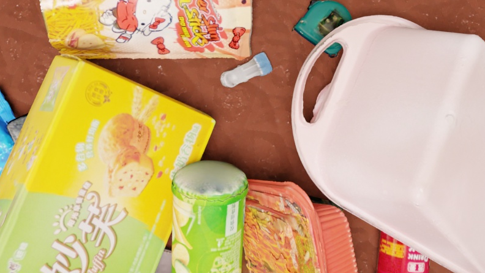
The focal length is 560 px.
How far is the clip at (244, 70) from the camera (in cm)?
61.0
